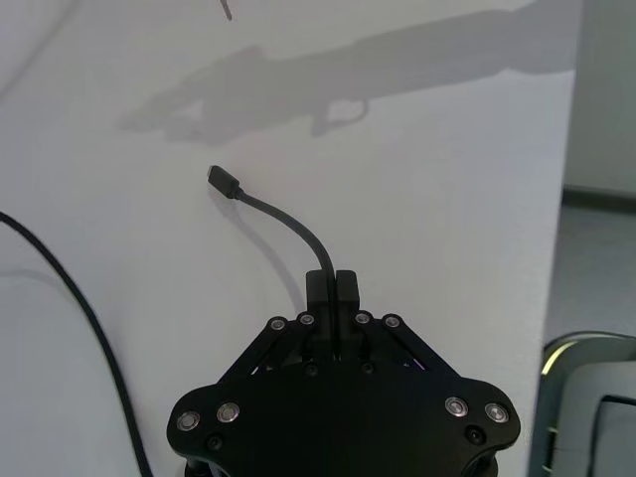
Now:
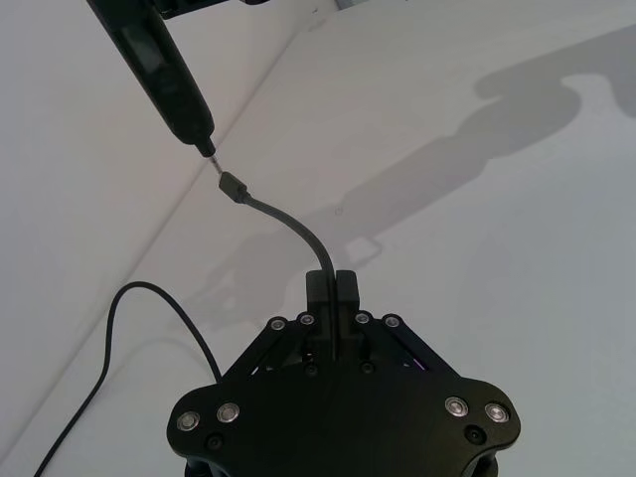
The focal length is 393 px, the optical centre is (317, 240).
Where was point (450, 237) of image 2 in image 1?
[330, 169]
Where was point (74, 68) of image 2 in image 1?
out of view
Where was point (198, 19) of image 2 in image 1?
out of view
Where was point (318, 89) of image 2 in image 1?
out of view
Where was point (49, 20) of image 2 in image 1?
out of view
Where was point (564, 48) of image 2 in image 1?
out of view
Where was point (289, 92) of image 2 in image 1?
out of view
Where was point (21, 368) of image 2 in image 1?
out of view
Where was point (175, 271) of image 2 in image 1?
out of view
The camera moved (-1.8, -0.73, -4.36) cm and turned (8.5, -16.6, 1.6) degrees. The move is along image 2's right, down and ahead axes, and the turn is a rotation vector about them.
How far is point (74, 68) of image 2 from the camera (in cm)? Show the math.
Match in image 1: out of view, so can't triangulate
Depth ≈ 43.1 cm
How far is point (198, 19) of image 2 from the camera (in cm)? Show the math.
Match in image 1: out of view, so can't triangulate
Depth ≈ 56.4 cm
